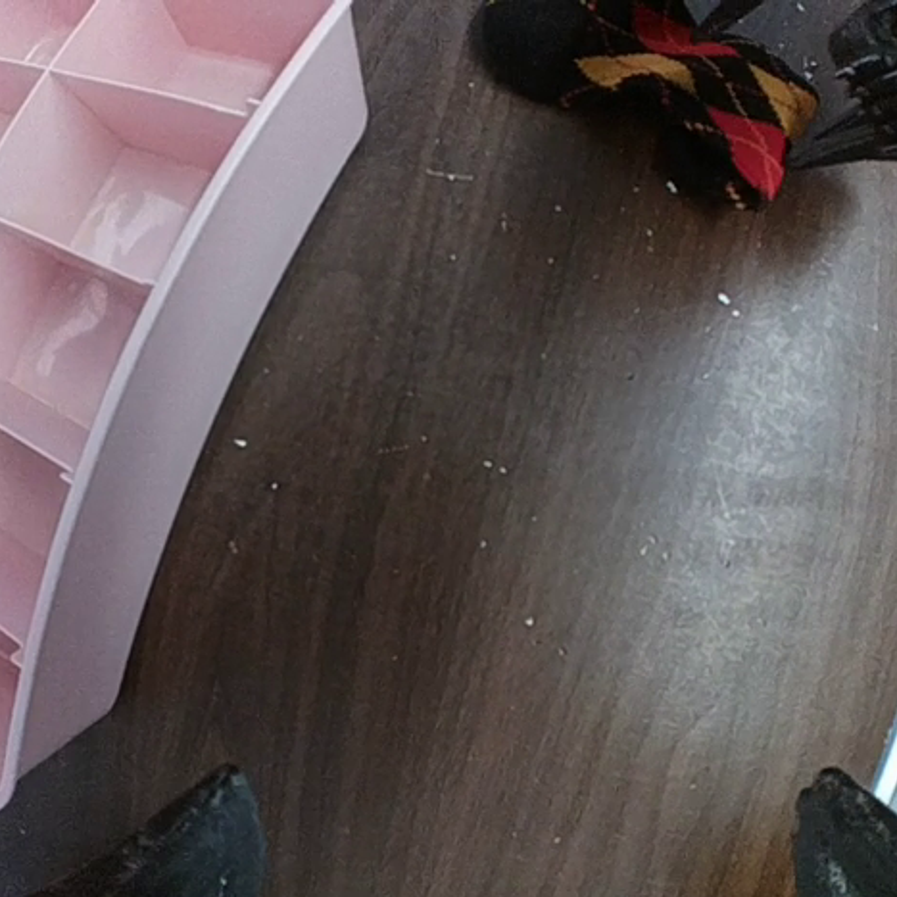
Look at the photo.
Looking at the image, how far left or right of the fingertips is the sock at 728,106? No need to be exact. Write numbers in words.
right by eight centimetres
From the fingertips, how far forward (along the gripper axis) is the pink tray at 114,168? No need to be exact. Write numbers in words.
twenty centimetres
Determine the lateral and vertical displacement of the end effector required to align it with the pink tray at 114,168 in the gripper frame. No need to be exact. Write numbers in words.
left by eighteen centimetres, up by twelve centimetres
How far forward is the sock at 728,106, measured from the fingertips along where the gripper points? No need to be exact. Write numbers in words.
nineteen centimetres
